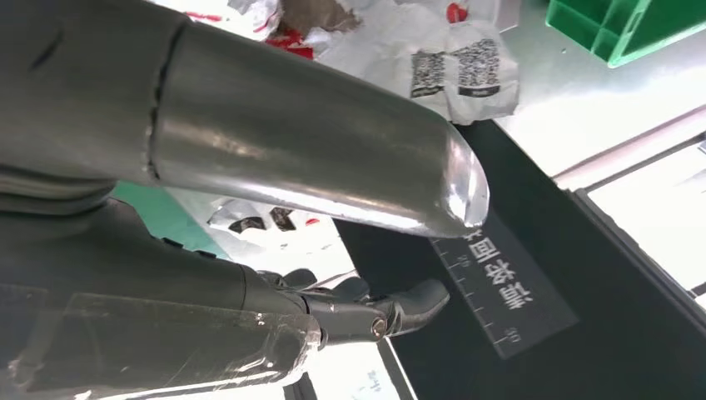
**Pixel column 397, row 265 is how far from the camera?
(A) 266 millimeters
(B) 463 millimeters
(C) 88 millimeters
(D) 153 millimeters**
A

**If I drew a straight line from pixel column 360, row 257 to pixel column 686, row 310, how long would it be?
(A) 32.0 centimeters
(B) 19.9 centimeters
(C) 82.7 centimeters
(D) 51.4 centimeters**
B

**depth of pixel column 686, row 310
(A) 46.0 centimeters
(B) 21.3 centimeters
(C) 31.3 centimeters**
B

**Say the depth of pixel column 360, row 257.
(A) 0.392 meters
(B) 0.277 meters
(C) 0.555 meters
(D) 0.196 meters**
B

